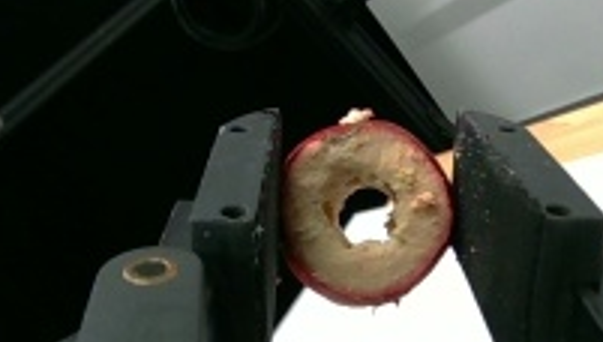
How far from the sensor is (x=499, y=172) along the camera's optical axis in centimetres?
8.7

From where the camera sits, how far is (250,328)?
79 mm

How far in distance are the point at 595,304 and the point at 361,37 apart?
5.087 feet

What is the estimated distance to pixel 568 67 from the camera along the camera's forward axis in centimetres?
159.2

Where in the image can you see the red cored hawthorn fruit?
(367,211)

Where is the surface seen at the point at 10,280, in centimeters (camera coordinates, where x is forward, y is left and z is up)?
(129.7, 56.7, -21.2)

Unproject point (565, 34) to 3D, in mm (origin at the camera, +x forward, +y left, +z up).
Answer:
(1541, -638, 330)

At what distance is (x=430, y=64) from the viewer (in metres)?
1.845

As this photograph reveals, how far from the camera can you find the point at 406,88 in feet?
5.298

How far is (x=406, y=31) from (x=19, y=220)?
111.3 centimetres

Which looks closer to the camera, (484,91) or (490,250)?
(490,250)

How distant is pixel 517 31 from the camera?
1611 mm

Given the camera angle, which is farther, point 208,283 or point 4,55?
point 4,55

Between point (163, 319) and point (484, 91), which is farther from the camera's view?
point (484, 91)

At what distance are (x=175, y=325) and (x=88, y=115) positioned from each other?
1.422 m

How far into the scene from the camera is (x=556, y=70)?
63.59 inches

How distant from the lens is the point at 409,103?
1.607 m

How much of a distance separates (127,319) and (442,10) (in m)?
1.749
